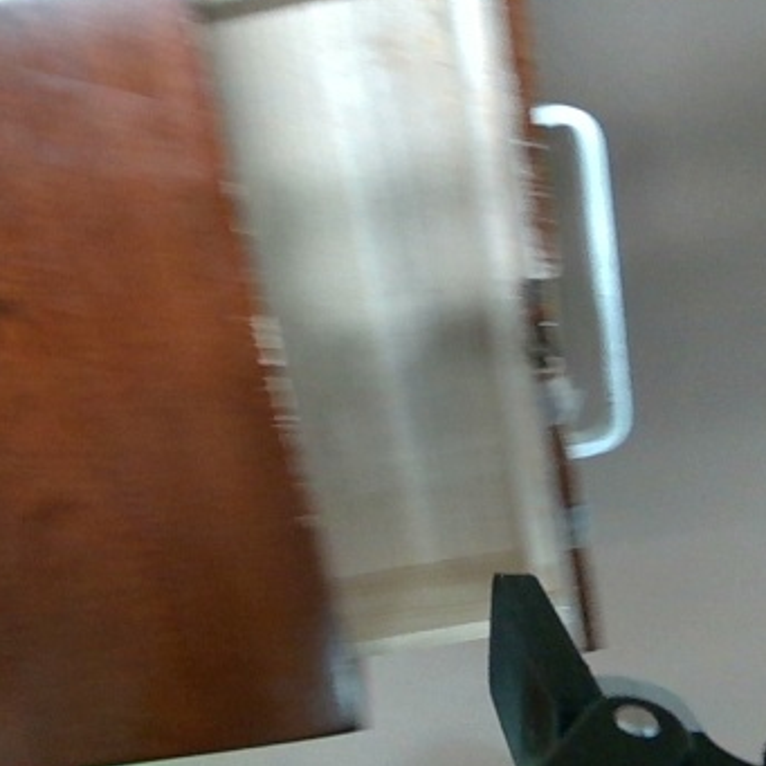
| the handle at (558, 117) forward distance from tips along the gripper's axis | 25.6 centimeters |
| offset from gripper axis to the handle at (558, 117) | 13.5 centimeters to the right, then 10.9 centimeters up |
